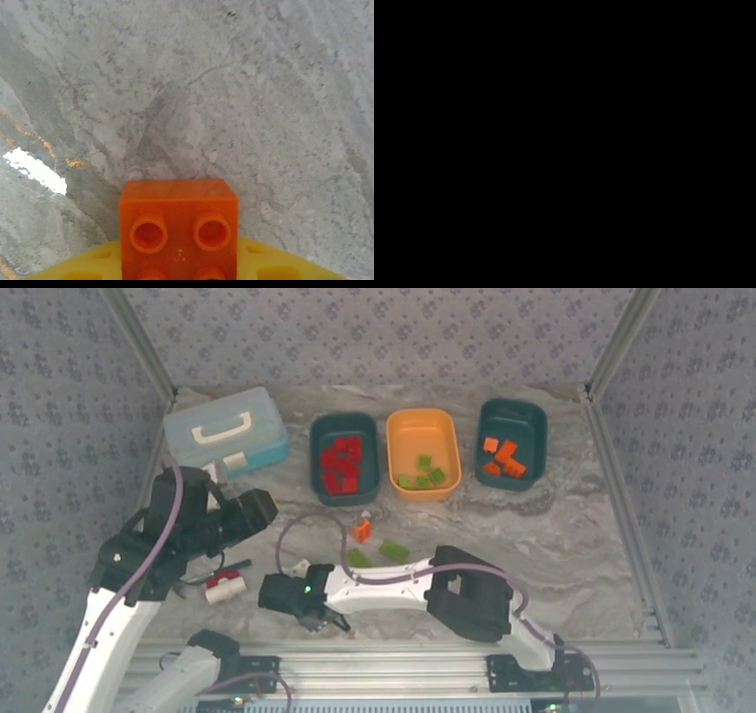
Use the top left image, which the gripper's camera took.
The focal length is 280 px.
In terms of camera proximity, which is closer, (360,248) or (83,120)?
(83,120)

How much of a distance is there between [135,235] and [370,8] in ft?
0.34

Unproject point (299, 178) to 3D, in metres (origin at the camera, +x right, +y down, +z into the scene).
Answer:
(0.039, 0.013, 0.100)

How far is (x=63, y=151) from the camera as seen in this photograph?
8.6 centimetres

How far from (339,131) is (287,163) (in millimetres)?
21

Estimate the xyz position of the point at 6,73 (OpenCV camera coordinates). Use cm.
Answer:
(-5.4, -2.0, 8.1)

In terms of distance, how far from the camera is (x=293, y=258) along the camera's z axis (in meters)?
0.07

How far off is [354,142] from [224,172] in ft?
0.16

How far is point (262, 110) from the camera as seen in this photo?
9.4 centimetres

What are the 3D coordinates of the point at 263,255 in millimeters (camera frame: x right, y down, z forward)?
(21, 31, 76)

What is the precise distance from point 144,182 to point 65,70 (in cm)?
4.2

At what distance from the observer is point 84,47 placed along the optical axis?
0.08 m

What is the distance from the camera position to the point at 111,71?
0.280ft

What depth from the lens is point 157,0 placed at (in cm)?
8.5

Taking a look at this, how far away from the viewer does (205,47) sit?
0.09 metres

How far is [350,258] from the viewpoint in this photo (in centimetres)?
10.7

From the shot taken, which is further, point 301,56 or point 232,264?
point 301,56

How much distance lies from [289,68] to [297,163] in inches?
1.27

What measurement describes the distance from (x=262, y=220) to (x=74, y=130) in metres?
0.07

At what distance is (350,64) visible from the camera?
0.318 feet
